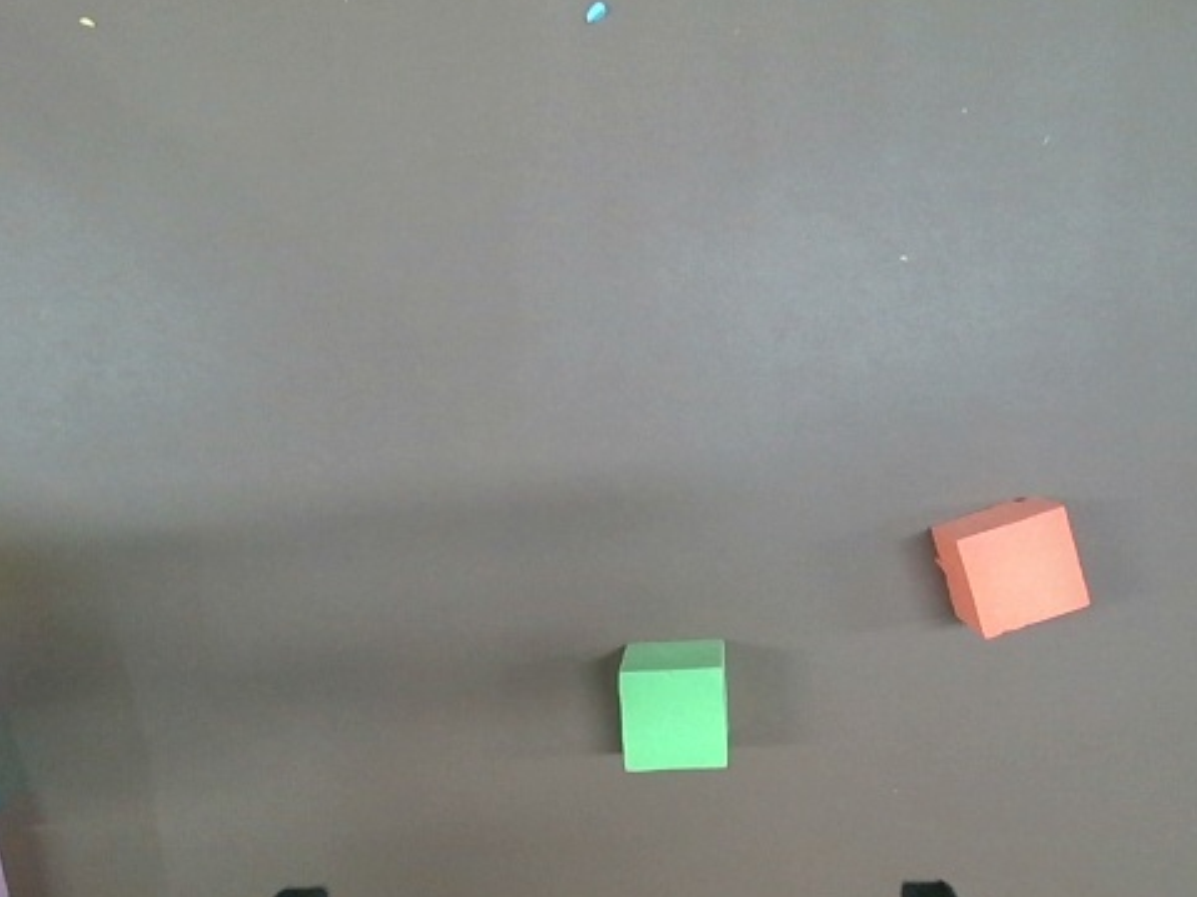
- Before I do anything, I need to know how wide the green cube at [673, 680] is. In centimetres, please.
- Roughly 5.9 centimetres.
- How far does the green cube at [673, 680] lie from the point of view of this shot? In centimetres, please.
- Around 54.4 centimetres.
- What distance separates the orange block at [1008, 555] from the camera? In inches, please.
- Roughly 20.8 inches.
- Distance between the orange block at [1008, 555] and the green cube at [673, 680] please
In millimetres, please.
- Just about 197 millimetres.
